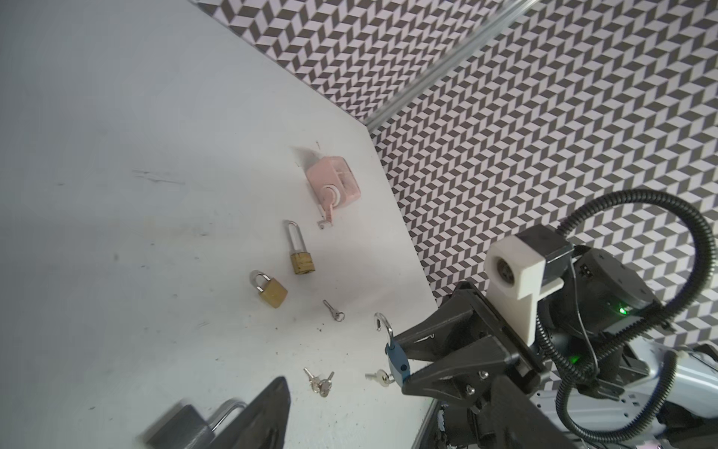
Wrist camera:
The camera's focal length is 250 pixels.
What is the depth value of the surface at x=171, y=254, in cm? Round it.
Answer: 22 centimetres
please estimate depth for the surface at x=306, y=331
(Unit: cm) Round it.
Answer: 32 centimetres
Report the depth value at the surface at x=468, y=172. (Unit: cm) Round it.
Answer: 75 centimetres
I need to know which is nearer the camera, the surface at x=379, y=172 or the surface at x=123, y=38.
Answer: the surface at x=123, y=38
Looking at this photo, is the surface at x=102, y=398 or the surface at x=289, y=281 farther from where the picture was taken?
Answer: the surface at x=289, y=281
